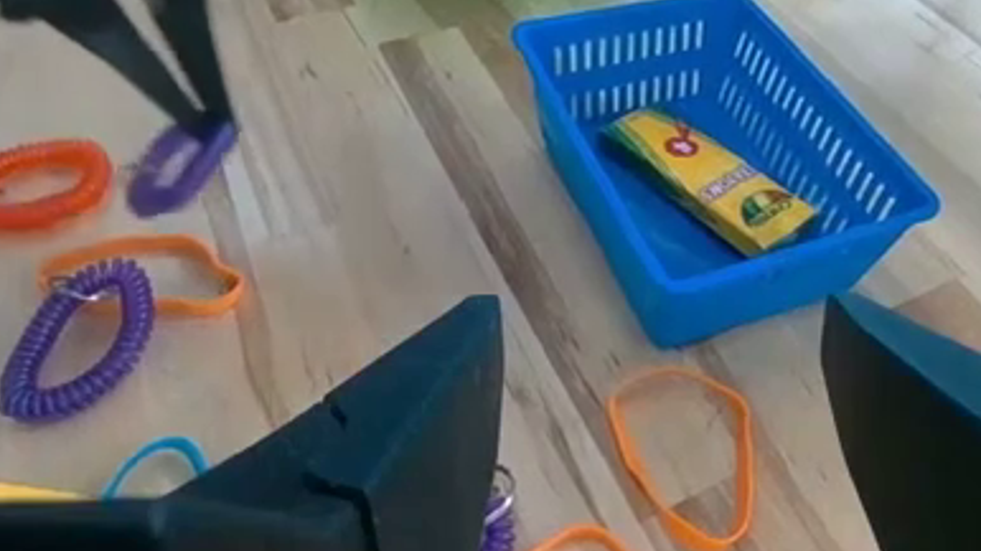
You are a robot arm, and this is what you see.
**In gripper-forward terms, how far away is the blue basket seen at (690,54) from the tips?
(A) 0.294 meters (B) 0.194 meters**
A

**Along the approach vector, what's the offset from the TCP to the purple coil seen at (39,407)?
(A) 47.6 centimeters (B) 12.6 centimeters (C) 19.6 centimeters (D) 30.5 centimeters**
B

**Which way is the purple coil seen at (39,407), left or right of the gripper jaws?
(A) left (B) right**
A

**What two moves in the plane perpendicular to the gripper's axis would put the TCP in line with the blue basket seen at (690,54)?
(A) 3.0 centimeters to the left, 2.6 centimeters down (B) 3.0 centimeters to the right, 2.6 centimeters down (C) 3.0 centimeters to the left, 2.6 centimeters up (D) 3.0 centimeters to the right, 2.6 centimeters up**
B

